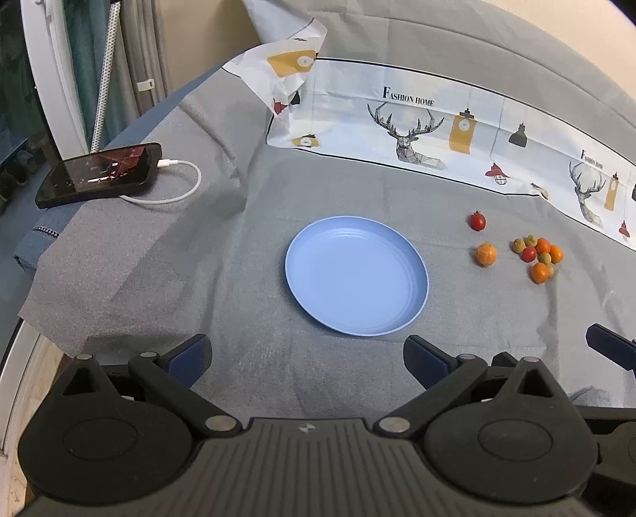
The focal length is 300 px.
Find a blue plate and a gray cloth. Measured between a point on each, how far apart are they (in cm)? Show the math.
Blue plate: pixel (354, 273), depth ~ 40.0 cm
Gray cloth: pixel (138, 278), depth ~ 23.1 cm
Offset across the image ~ 21.2 cm
Depth offset = 40.0 - 23.1 = 16.9 cm
Straight-line distance = sqrt(offset across the image**2 + depth offset**2) = sqrt(21.2**2 + 16.9**2) = 27.1 cm
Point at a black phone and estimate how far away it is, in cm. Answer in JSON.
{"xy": [124, 171], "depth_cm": 25.2}
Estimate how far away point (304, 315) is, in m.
0.359
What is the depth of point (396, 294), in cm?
38.3
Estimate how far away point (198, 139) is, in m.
0.337
